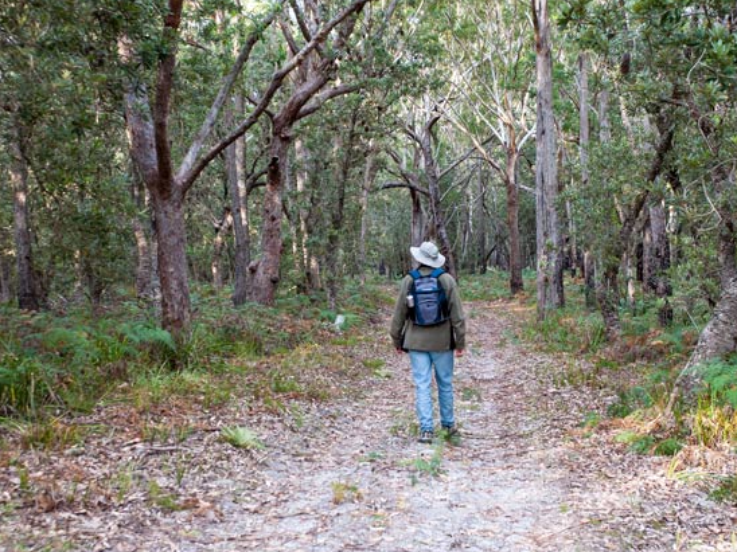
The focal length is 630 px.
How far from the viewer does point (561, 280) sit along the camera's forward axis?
801 inches

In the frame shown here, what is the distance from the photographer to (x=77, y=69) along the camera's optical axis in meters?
6.11

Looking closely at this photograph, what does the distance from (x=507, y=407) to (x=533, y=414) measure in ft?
1.82

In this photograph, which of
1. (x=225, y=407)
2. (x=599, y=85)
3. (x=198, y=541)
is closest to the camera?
(x=198, y=541)

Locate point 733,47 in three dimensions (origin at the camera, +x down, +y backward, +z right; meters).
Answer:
(-1.86, -5.27, 2.96)

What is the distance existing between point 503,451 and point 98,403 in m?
4.14

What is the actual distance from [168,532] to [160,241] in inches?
220

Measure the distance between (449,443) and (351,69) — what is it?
8.09 m

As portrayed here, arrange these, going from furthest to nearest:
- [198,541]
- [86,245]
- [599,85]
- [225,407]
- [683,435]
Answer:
1. [86,245]
2. [599,85]
3. [225,407]
4. [683,435]
5. [198,541]

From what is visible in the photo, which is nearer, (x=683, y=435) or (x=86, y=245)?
(x=683, y=435)

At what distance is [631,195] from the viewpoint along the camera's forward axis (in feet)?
35.9

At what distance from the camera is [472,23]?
24.2 metres

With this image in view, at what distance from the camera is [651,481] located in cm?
501

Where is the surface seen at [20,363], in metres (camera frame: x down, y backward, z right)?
(0.88, -6.24, -3.52)

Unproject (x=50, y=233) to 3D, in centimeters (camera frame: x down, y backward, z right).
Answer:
(-100, -1443, -742)

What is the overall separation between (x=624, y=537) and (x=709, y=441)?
1783 mm

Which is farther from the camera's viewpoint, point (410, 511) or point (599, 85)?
point (599, 85)

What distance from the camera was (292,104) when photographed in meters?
12.3

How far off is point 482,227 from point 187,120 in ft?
97.0

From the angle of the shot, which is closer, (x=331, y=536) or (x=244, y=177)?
(x=331, y=536)

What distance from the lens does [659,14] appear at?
19.3ft

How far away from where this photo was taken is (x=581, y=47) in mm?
7860

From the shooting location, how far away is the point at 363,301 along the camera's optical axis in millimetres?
22463
